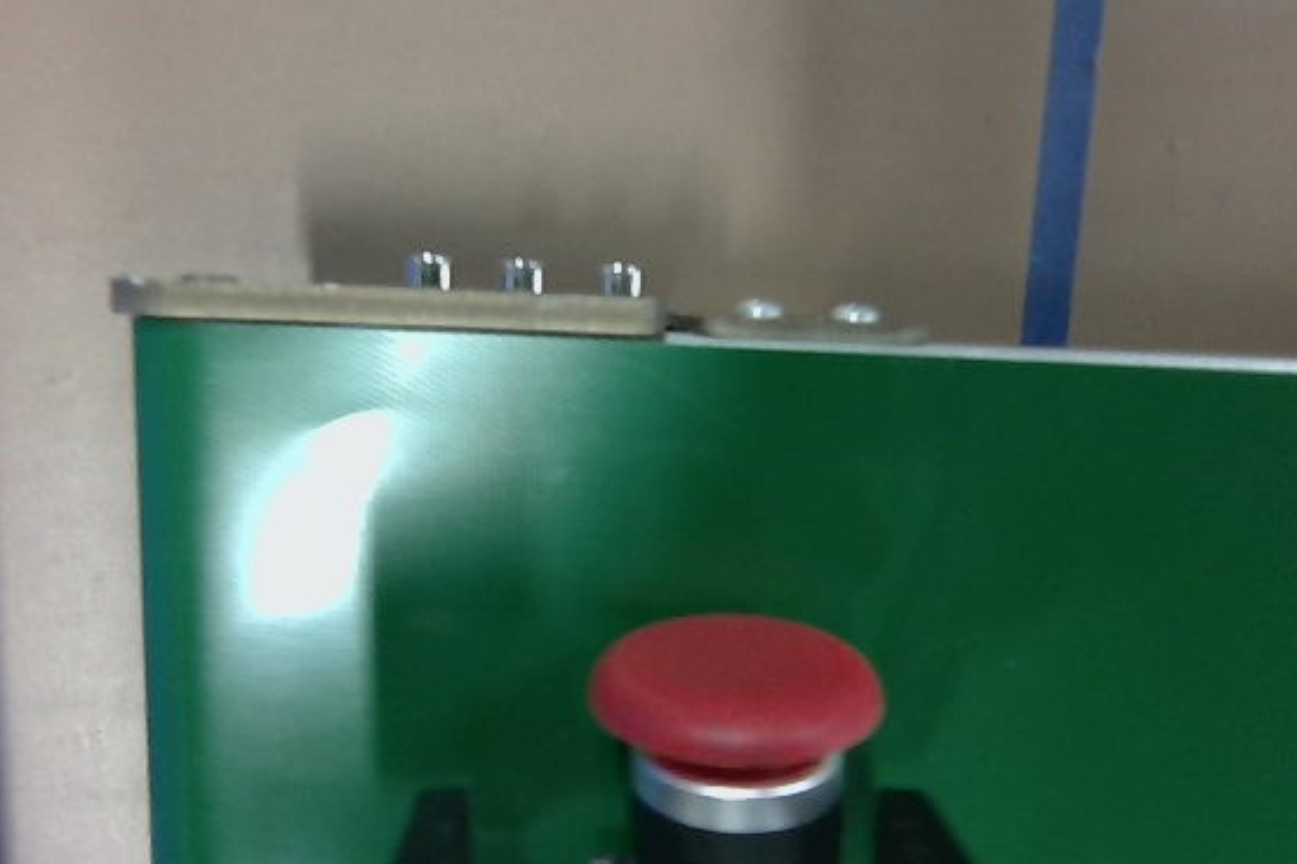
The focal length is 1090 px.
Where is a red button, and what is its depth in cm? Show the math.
Pixel: (754, 695)
Endpoints: (594, 676), (884, 711)
Span in pixels = sqrt((884 - 594)**2 + (711 - 676)**2) = 292 px
Physical span ~ 3.9 cm
Distance from the camera = focal length * physical span / span in pixels = 1090 * 3.9 / 292 = 14.6 cm
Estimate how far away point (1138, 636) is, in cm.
16.8
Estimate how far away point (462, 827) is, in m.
0.14
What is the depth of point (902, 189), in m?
0.22
